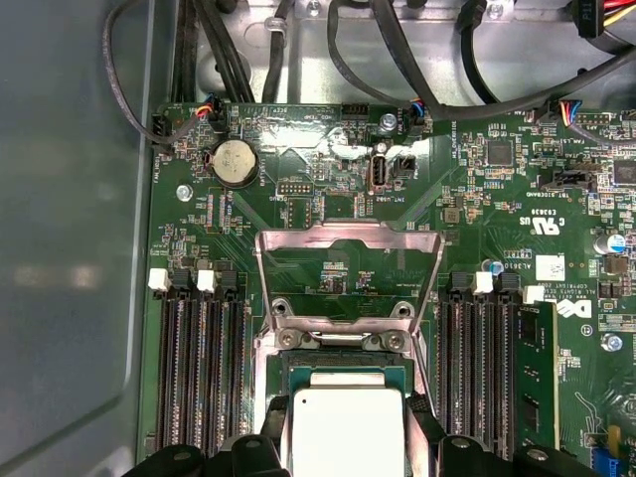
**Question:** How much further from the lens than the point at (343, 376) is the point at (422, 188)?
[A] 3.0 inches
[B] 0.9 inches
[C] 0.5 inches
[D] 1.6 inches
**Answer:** D

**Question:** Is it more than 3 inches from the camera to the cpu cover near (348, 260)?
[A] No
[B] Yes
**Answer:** B

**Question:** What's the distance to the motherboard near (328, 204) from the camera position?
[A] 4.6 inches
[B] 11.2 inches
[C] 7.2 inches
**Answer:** C

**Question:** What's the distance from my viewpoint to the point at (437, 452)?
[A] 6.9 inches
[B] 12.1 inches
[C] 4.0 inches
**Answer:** C

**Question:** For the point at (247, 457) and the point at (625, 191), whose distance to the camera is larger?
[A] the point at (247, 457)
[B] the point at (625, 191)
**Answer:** B

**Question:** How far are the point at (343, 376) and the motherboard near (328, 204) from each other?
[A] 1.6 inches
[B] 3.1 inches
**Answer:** B

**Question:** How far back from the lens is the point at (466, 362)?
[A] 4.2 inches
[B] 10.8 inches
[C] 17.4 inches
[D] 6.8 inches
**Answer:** D

